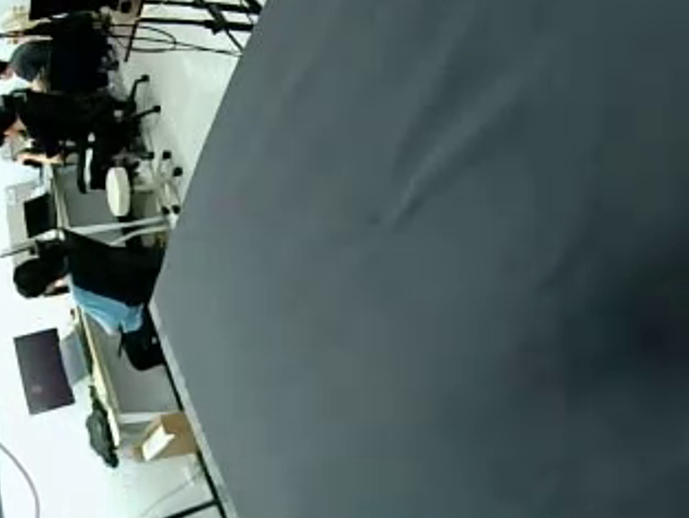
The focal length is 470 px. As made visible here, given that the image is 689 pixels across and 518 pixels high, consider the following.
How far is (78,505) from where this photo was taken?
8.105 feet

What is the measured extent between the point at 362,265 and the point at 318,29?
28.2cm

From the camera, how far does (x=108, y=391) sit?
242.5 centimetres

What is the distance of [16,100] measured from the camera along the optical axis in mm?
2494

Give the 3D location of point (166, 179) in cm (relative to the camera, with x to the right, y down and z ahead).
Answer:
(-119.0, -58.4, 301.1)

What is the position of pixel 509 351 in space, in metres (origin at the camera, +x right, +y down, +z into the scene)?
(0.142, 0.072, 0.373)

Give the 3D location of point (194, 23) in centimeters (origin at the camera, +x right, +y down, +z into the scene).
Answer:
(-42.6, -76.5, 128.0)

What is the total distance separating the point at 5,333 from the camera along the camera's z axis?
110.83 inches

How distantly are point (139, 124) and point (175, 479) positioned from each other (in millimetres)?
2793

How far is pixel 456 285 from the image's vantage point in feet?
1.35

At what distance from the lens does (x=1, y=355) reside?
271.3cm

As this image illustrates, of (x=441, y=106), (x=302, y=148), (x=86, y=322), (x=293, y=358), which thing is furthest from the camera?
(x=86, y=322)

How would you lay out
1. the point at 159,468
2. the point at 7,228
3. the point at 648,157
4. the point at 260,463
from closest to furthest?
the point at 648,157
the point at 260,463
the point at 159,468
the point at 7,228

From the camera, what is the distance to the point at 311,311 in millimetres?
592

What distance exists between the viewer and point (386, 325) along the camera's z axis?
48.8cm

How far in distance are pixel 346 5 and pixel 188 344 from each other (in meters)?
0.79

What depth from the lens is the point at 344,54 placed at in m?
0.48

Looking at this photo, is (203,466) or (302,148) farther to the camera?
(203,466)

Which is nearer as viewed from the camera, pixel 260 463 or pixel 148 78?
pixel 260 463

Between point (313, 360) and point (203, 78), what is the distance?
7.486ft

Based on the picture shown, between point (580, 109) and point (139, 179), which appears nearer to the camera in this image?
point (580, 109)

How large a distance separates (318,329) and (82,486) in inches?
118.82

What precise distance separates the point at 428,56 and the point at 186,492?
3.42m
